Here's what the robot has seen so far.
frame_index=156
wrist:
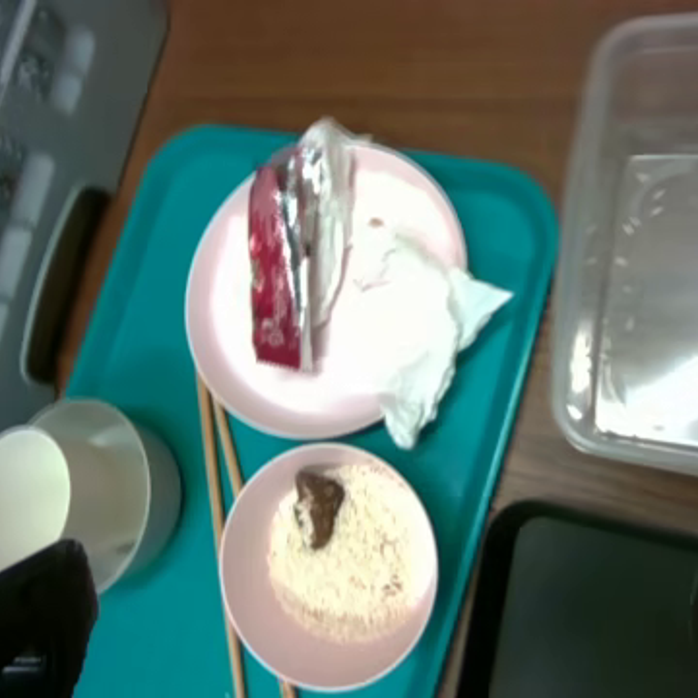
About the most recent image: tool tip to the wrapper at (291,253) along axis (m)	0.283
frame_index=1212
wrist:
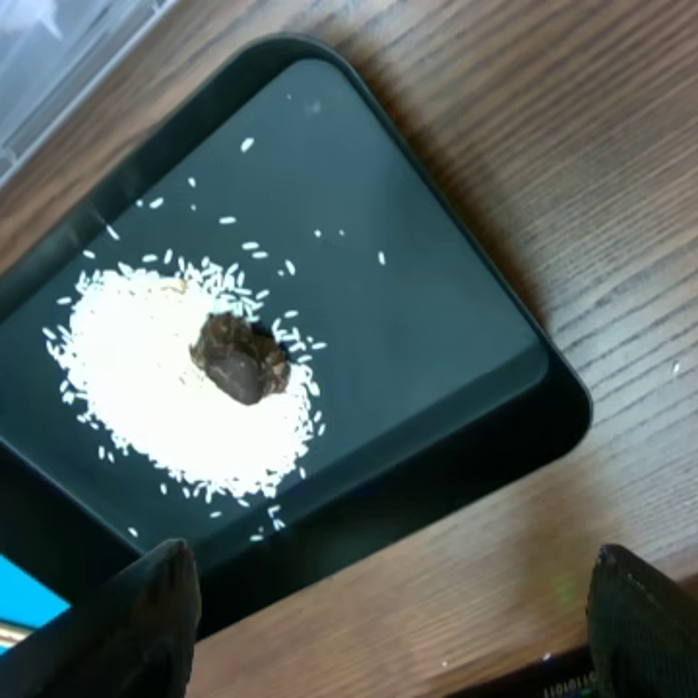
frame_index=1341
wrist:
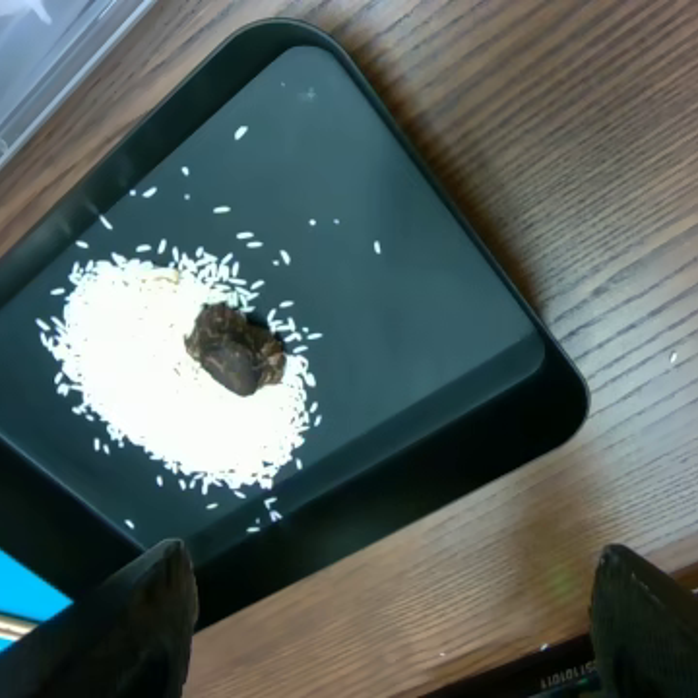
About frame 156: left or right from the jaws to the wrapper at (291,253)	left
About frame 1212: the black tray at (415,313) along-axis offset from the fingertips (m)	0.178
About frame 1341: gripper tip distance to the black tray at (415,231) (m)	0.177
